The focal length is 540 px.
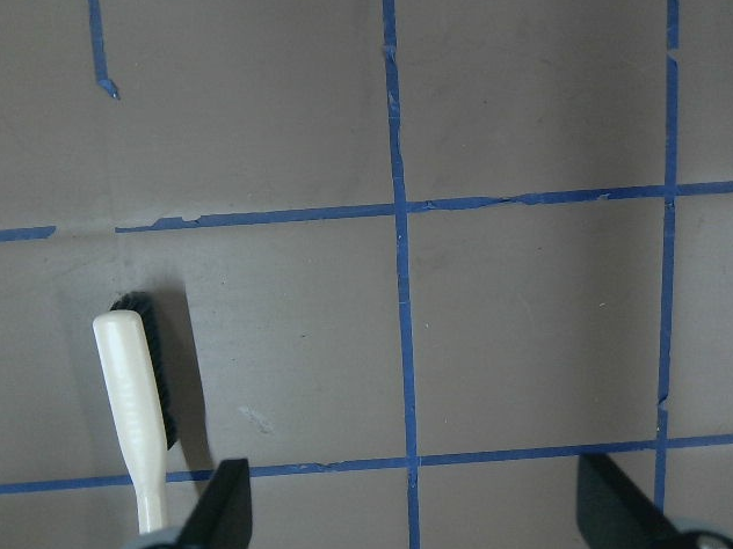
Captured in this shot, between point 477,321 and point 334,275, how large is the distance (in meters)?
0.135

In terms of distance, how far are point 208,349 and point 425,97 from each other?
0.292 meters

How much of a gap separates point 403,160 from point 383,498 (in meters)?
0.317

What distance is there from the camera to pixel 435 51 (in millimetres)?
448

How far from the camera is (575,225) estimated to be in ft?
1.551

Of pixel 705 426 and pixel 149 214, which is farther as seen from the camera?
pixel 705 426

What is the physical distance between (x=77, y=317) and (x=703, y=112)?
57.7cm

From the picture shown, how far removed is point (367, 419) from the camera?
50.2 cm

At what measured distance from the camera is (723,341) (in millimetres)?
491

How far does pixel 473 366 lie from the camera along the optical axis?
0.494 metres

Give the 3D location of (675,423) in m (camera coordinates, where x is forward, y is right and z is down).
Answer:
(0.504, 0.291, 0.140)

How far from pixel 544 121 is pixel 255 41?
251 mm

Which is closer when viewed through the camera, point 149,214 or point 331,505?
point 149,214

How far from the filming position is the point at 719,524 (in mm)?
523

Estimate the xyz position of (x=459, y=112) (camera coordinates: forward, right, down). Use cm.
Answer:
(45.7, 7.9, -13.7)

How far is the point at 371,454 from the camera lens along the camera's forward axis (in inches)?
19.99

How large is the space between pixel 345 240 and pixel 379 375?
0.129 meters

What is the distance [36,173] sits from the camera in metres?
0.464

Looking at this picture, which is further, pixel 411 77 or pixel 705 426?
pixel 705 426

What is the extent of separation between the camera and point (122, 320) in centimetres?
43.7

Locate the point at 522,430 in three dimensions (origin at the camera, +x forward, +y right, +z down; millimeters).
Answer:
(504, 146, 146)
